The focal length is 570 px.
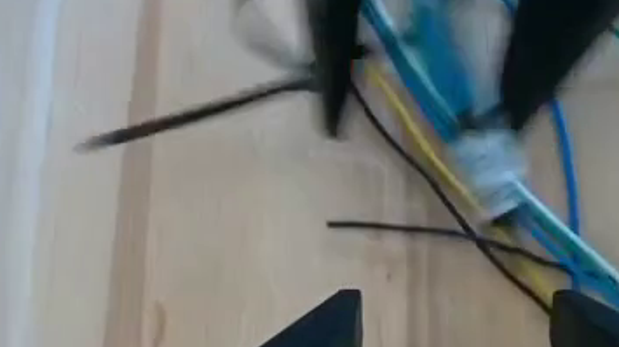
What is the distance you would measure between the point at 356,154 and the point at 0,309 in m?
0.141

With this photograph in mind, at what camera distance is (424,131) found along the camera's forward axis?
0.206 metres

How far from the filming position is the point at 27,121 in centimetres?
24.2

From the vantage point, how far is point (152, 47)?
0.790 feet

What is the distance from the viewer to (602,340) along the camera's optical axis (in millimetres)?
78

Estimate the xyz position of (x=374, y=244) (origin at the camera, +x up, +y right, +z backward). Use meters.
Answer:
(-0.025, 0.023, -0.197)

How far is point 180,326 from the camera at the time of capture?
203 millimetres

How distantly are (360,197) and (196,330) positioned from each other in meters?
0.074

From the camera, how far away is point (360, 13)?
0.130m

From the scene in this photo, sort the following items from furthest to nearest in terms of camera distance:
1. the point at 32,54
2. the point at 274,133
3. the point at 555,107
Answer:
the point at 32,54, the point at 274,133, the point at 555,107

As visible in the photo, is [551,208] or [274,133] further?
[274,133]

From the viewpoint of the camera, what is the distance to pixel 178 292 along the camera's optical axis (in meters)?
0.207

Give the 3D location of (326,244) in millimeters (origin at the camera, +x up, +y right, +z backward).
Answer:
(-26, 7, -201)

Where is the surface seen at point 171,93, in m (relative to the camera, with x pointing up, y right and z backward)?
(0.030, -0.052, -0.233)

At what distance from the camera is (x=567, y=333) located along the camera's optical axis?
0.304 ft

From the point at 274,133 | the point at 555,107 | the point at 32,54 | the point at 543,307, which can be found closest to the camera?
the point at 543,307

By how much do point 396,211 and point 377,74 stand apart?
0.179ft

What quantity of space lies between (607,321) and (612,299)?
0.106 meters

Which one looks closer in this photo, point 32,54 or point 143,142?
point 143,142

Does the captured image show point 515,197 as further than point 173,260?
No

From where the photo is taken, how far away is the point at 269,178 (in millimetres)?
213

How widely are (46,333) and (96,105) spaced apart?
88 millimetres

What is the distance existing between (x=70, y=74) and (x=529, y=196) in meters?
0.185
